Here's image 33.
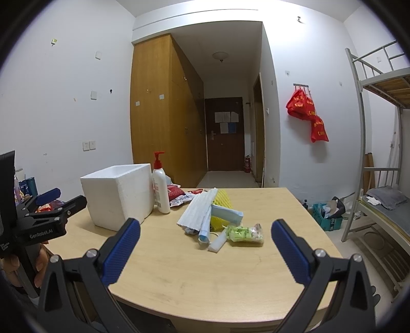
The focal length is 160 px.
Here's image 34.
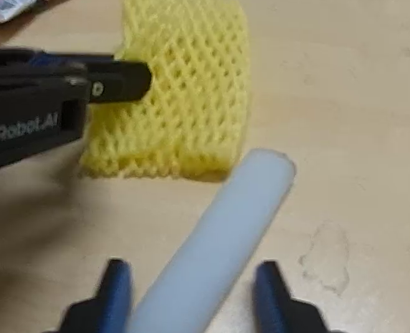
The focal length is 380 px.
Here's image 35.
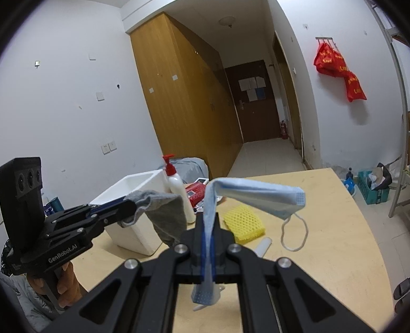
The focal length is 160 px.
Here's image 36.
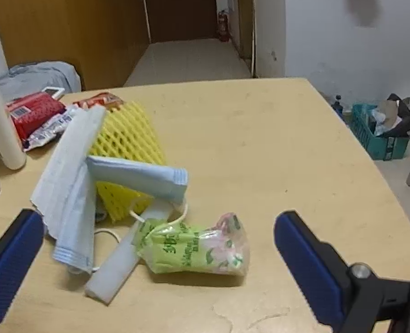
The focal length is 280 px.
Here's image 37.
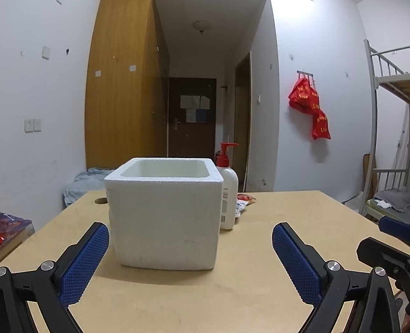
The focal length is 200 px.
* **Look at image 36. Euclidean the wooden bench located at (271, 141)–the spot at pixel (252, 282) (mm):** 196
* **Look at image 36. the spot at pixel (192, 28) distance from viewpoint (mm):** 3723
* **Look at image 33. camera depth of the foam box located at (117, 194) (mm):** 342
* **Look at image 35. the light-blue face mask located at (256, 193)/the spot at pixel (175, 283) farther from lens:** light-blue face mask located at (256, 193)
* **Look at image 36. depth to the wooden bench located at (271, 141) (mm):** 349
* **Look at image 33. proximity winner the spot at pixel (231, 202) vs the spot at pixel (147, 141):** spot at pixel (231, 202)
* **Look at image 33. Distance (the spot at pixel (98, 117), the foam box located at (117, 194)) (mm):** 1465
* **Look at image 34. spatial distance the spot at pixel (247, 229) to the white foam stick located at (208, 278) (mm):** 23
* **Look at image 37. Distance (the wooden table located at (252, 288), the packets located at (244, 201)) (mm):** 321
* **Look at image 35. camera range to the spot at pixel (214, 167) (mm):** 2078
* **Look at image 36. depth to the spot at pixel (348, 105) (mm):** 1647
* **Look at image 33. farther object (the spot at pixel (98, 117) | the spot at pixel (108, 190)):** spot at pixel (98, 117)
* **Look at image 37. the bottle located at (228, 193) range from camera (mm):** 423
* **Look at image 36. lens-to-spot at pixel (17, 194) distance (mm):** 280
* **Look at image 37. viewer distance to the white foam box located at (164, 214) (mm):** 270
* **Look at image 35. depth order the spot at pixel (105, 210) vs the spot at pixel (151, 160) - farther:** spot at pixel (151, 160)
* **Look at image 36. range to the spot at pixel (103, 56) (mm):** 1965
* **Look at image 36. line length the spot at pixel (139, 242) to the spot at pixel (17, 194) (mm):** 187
